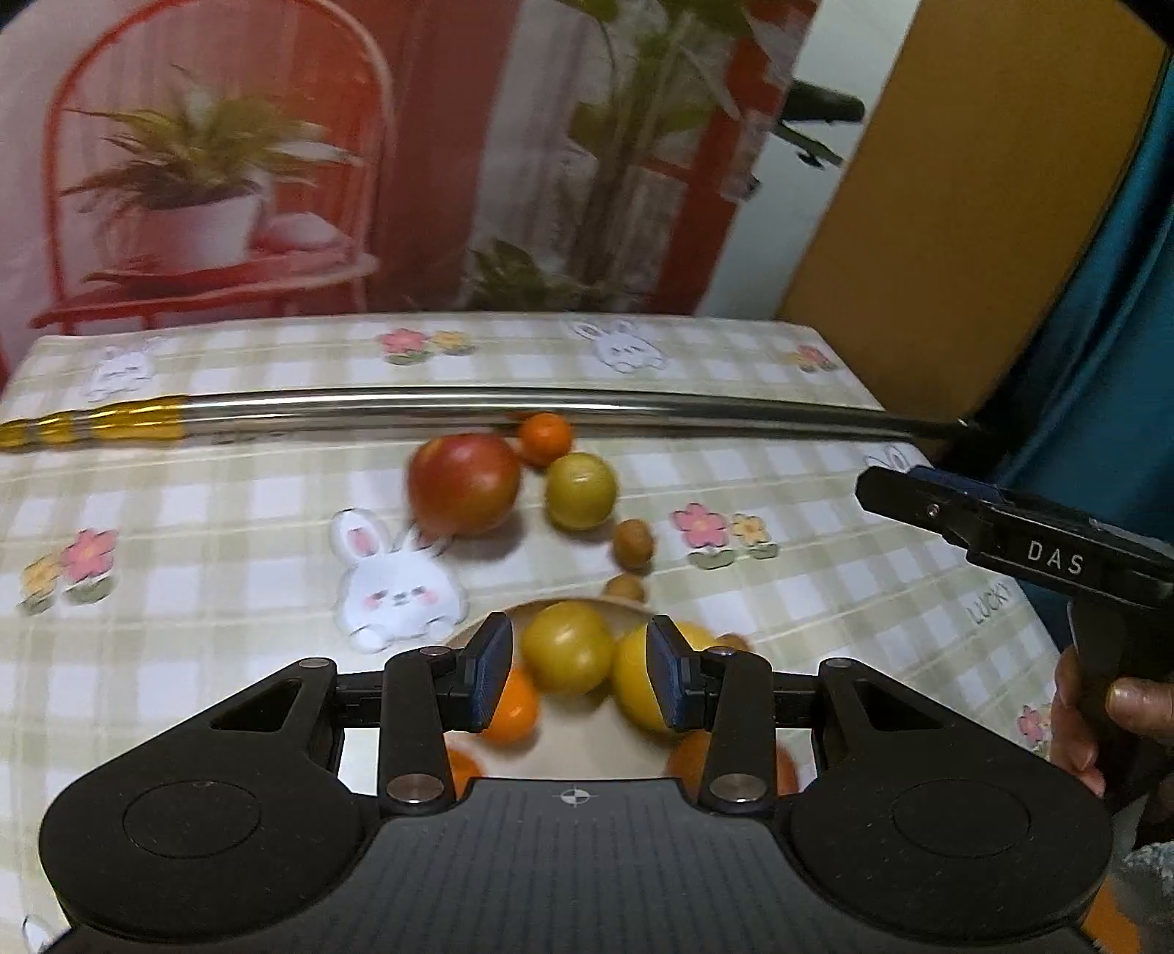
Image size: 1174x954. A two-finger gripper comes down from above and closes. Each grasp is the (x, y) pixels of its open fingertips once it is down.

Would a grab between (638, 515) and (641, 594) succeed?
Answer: Yes

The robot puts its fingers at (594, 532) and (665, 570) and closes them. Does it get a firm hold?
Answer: No

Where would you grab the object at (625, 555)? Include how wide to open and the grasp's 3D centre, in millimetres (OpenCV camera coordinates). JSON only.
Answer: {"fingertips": [[606, 569], [660, 547]], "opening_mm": 43, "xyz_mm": [36, 38, 335]}

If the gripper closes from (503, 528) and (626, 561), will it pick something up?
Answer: No

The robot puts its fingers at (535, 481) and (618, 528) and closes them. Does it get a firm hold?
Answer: Yes

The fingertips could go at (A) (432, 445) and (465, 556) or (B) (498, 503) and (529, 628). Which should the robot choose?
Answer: A

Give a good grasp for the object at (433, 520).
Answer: [[395, 478], [527, 511]]

